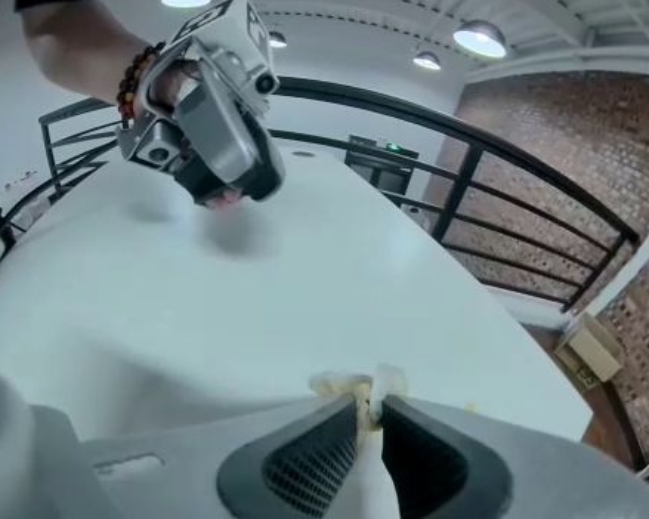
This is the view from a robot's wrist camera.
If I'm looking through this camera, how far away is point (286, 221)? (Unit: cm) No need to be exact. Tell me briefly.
From the lens, point (286, 221) is about 28 centimeters away.
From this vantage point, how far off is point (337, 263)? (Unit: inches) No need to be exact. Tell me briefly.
Point (337, 263) is at a depth of 9 inches.
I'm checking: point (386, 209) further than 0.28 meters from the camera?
yep
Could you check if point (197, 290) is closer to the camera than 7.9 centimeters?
nope
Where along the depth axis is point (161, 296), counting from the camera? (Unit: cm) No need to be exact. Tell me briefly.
From the viewpoint of this photo, point (161, 296) is 16 centimeters away.
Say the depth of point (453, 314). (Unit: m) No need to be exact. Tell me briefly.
In camera coordinates, point (453, 314) has a depth of 0.18 meters.
